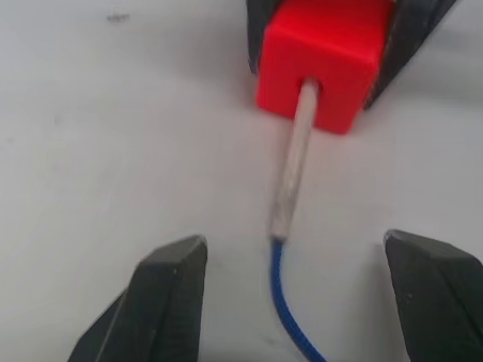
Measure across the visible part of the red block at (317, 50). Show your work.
Physical size ≈ 2.9 cm
Endpoints: (265, 34), (377, 70)
Size in the image = √((377 − 265)² + (70 − 34)²) = 118 px
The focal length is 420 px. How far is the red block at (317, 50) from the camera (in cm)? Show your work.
Distance from the camera = focal length × physical size ÷ size in the image = 420 × 2.9 ÷ 118 = 10.3 cm
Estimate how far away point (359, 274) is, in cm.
10.2
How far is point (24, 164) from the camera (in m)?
0.11
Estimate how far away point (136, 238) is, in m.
0.10
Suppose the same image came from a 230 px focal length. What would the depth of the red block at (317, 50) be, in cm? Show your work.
Distance from the camera = focal length × physical size ÷ size in the image = 230 × 2.9 ÷ 118 = 5.7 cm
